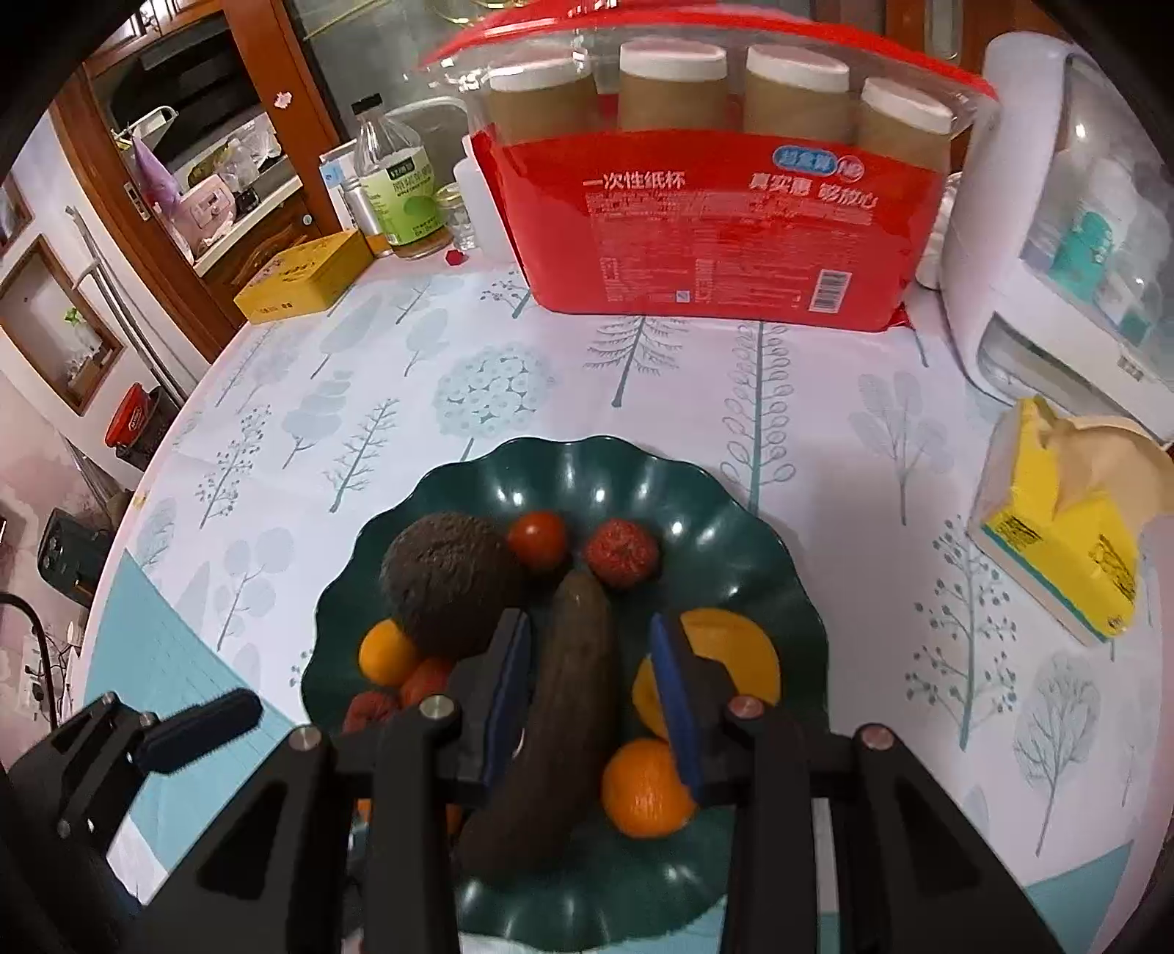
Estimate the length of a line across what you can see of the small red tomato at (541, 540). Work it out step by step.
Real size ≈ 2.8 cm
Edge pixels: (519, 518), (562, 561)
Apparent size = √((562 - 519)² + (561 - 518)²) = 61 px
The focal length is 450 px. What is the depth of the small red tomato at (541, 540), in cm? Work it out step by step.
Depth = focal length × real size / apparent size = 450 × 2.8 / 61 = 20.7 cm
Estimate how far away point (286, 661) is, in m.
0.213
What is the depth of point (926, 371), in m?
0.243
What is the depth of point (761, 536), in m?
0.184
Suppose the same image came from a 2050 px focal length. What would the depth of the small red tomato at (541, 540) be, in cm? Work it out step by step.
Depth = focal length × real size / apparent size = 2050 × 2.8 / 61 = 94.1 cm
